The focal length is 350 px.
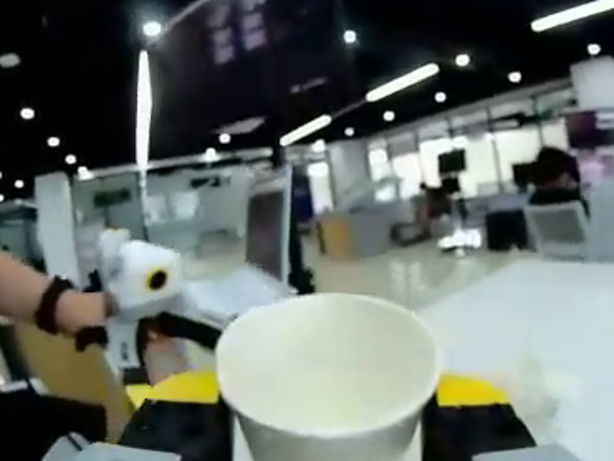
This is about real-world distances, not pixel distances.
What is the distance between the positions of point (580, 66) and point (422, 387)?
5452 mm

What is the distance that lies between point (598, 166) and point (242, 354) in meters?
3.18

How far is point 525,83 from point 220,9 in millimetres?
5344

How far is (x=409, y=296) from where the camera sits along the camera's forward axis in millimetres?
3174

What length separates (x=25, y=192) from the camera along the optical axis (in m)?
4.61

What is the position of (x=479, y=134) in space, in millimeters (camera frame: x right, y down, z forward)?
(2762, -1537, 5029)

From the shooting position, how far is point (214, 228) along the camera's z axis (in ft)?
19.58

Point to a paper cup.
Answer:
(330, 413)

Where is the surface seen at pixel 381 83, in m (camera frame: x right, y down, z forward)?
(1.063, -2.125, 4.681)

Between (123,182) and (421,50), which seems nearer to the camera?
(421,50)

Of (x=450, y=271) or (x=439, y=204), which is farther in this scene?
(x=439, y=204)

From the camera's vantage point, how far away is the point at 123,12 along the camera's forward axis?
216.5 cm

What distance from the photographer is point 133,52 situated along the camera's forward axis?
110.04 inches

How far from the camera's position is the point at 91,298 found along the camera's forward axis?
0.35 m

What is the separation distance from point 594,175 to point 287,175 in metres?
2.85

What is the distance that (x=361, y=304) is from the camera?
0.381 feet

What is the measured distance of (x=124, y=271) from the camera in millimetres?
296

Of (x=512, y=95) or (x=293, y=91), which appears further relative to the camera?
(x=512, y=95)
